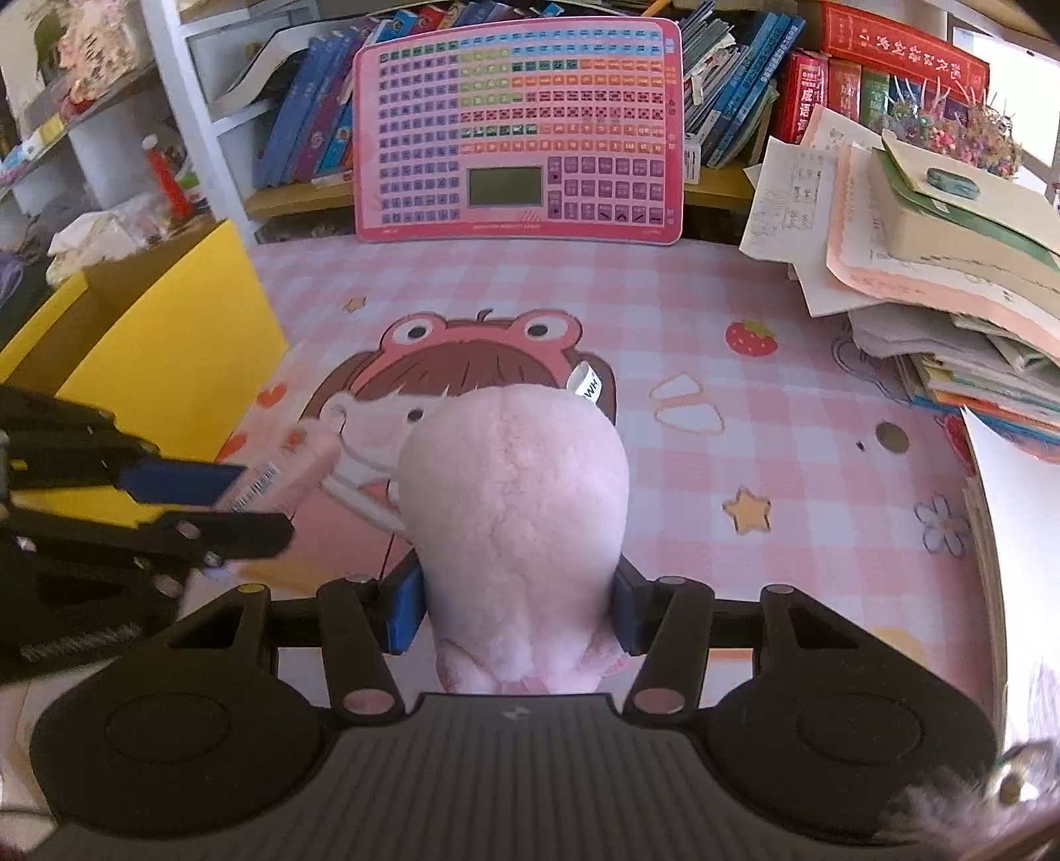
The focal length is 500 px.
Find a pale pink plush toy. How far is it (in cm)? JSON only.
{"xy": [517, 504], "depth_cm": 11.7}
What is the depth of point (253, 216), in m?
0.530
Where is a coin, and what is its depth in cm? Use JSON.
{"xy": [893, 438], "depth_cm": 23.6}
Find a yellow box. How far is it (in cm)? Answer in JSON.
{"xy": [179, 318], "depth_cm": 24.5}
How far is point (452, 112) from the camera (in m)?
0.384
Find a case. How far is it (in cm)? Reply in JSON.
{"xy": [292, 477], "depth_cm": 17.0}
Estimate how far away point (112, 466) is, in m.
0.131
